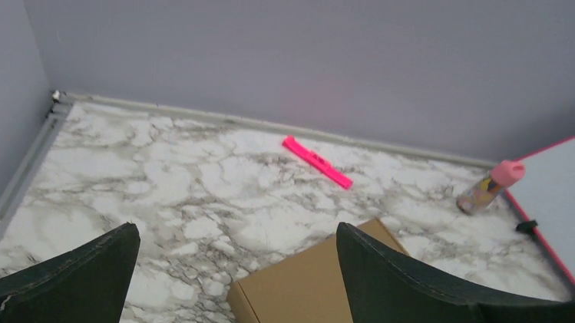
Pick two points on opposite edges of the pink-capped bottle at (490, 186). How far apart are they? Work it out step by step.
Real size ≈ 13.0 cm
Edge pixels: (462, 209), (520, 163)
Size in the image = √((520 − 462)² + (209 − 163)²) = 74 px
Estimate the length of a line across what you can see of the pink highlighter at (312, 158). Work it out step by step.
Real size ≈ 16.0 cm
Edge pixels: (284, 138), (351, 185)
Size in the image = √((351 − 284)² + (185 − 138)²) = 82 px
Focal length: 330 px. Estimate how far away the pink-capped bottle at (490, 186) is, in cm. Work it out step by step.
Depth = focal length × real size ÷ size in the image = 330 × 13.0 ÷ 74 = 58.0 cm
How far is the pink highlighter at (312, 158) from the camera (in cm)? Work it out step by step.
Depth = focal length × real size ÷ size in the image = 330 × 16.0 ÷ 82 = 64.4 cm
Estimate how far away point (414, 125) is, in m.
0.72
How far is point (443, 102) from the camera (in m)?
0.68
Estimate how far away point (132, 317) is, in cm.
41.4
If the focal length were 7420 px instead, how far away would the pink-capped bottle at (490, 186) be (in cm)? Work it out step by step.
Depth = focal length × real size ÷ size in the image = 7420 × 13.0 ÷ 74 = 1303.5 cm
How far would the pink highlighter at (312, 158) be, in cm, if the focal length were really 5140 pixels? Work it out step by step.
Depth = focal length × real size ÷ size in the image = 5140 × 16.0 ÷ 82 = 1002.9 cm
